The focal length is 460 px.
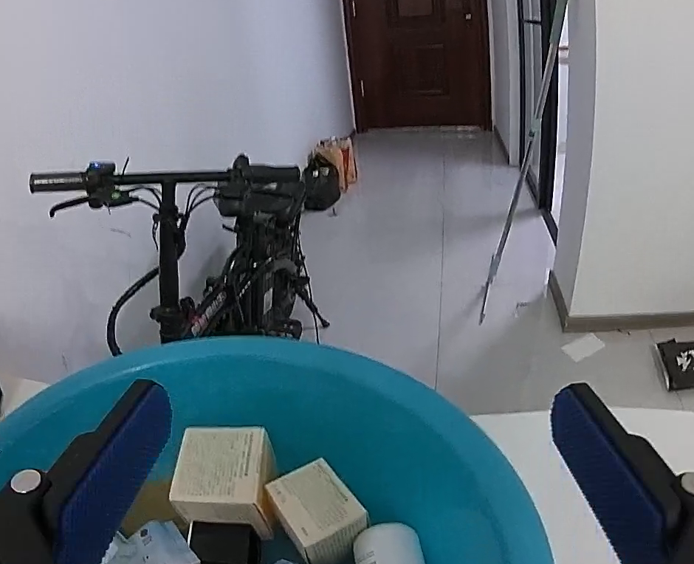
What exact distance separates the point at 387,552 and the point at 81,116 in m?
1.110

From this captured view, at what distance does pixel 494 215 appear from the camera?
2.317 meters

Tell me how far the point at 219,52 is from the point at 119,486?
1778 millimetres

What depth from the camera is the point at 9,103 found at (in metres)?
0.693

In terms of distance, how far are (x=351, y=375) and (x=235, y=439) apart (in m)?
0.089

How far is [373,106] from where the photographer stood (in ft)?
12.494

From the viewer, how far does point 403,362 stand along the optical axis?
1.480 metres

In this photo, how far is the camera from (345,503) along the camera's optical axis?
0.244 meters

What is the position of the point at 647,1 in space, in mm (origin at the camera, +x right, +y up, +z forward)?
(812, 745, 849)

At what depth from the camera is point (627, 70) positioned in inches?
38.45

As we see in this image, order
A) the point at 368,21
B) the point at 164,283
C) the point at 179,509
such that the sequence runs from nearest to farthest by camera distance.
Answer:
the point at 179,509, the point at 164,283, the point at 368,21

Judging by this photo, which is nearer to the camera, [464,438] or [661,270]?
[464,438]

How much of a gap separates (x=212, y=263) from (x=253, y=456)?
1432 mm

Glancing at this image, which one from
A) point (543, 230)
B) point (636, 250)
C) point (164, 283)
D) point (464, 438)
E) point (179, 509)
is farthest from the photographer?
point (543, 230)

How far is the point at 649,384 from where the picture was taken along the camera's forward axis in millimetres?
1189

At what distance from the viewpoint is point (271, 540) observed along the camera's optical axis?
0.268 meters

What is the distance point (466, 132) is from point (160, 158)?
306.3 cm

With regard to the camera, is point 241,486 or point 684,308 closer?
point 241,486

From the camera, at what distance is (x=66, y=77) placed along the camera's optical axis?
837mm

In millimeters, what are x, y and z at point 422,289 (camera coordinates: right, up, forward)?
(305, -29, 1823)

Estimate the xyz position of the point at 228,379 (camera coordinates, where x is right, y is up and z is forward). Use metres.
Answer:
(-0.083, -0.070, 0.309)

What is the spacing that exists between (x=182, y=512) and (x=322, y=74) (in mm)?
3045
